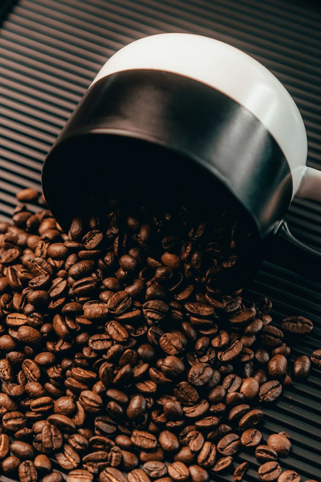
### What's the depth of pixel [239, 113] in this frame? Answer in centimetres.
Its depth is about 14.6 cm.

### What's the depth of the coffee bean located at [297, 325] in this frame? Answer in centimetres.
Its depth is about 18.9 cm.

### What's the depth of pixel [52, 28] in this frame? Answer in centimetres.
Its depth is about 22.9 cm.

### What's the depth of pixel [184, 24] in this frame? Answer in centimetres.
Its depth is about 22.7 cm.

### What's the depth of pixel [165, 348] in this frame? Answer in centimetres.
Its depth is about 16.9 cm.

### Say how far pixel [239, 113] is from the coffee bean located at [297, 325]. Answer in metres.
Estimated: 0.080 m.

